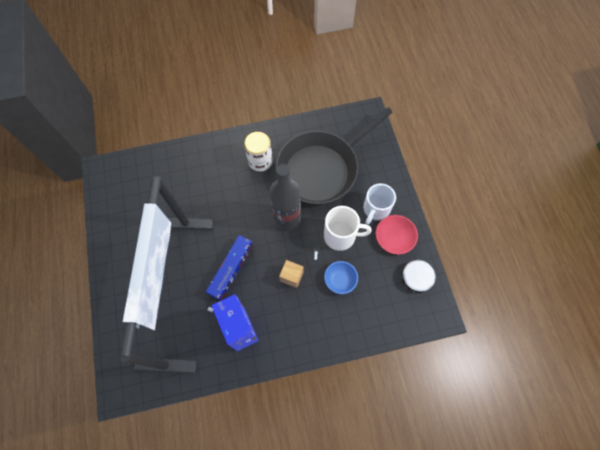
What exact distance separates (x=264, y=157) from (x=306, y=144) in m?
0.160

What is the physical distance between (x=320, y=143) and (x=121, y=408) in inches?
35.95

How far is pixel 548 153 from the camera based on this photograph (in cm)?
237.1

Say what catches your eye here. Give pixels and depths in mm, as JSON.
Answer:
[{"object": "mug", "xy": [380, 200], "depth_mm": 1307}, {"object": "bottle", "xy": [285, 200], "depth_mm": 1095}, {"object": "pan", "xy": [324, 162], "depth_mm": 1354}, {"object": "bowl", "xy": [396, 234], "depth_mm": 1269}]

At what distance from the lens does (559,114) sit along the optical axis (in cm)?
245.6

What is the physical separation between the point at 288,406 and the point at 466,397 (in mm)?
771

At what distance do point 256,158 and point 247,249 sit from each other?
0.262 m

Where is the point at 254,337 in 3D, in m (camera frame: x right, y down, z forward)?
(-0.111, 0.278, 1.100)

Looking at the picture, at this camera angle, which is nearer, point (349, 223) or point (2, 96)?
point (349, 223)

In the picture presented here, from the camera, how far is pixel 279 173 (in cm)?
100.9

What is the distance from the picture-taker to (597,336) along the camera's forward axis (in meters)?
2.032

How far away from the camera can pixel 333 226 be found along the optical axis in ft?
4.196

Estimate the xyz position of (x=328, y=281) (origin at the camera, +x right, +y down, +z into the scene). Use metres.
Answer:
(0.077, 0.154, 1.211)

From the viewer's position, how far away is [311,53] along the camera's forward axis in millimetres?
2624

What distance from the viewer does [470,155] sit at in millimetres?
2369

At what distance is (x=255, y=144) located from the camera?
125.6 centimetres

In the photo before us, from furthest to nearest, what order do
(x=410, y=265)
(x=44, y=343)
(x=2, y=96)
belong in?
(x=44, y=343)
(x=2, y=96)
(x=410, y=265)

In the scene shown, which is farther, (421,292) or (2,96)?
(2,96)
